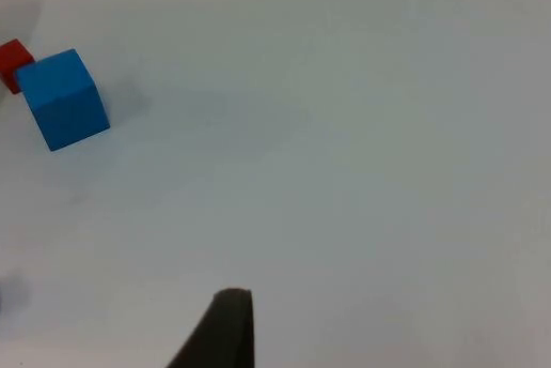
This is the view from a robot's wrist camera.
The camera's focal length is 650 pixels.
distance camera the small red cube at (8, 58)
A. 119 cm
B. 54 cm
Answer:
B
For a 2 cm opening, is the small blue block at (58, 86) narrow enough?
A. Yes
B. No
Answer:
B
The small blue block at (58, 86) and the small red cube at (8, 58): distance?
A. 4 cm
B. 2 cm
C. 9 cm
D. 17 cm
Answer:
C
